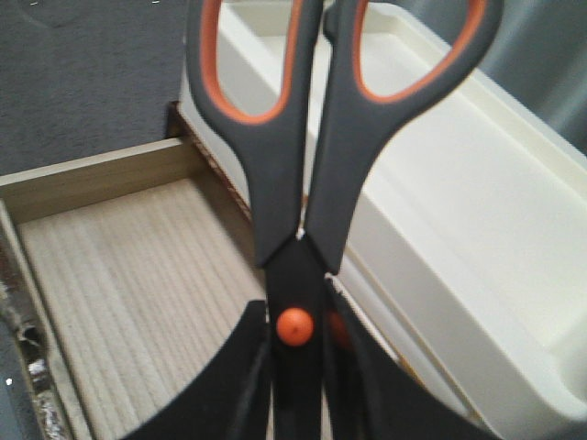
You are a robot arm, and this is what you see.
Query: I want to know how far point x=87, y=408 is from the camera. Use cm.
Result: I'd estimate 30 cm.
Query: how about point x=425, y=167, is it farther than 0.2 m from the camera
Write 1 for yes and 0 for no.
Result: 1
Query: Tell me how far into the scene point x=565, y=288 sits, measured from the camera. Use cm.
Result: 32 cm or so.
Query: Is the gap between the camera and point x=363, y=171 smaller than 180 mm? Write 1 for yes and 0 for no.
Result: 1
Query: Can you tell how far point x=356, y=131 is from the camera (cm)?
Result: About 12 cm from the camera.
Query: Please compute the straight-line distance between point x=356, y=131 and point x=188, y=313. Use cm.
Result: About 28 cm apart.
